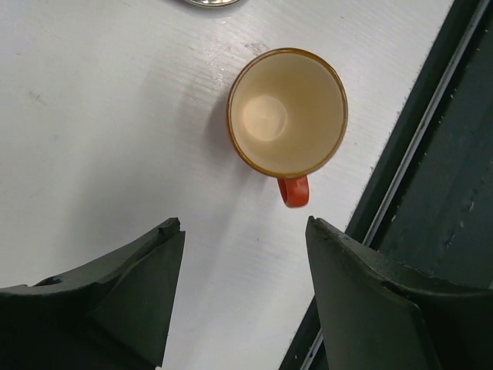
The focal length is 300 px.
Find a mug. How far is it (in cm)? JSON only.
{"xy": [286, 108], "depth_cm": 20.2}
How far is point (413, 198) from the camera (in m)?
0.246
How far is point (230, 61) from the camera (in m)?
0.193
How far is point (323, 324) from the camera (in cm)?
12.0
